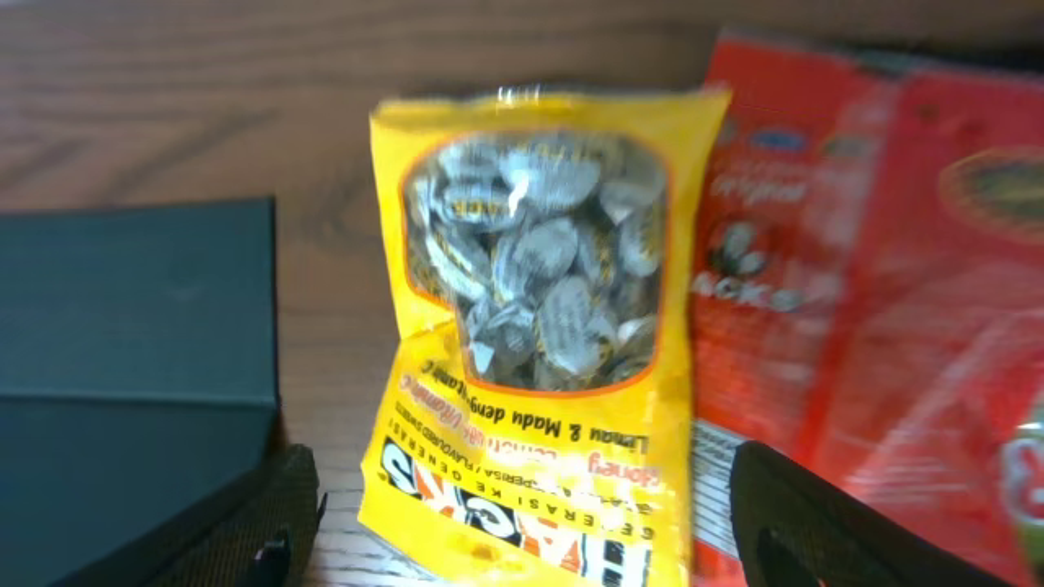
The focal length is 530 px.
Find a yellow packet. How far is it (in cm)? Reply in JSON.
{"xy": [527, 457], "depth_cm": 14.0}
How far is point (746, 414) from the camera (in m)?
0.132
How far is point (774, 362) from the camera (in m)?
0.129
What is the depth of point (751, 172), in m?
0.142
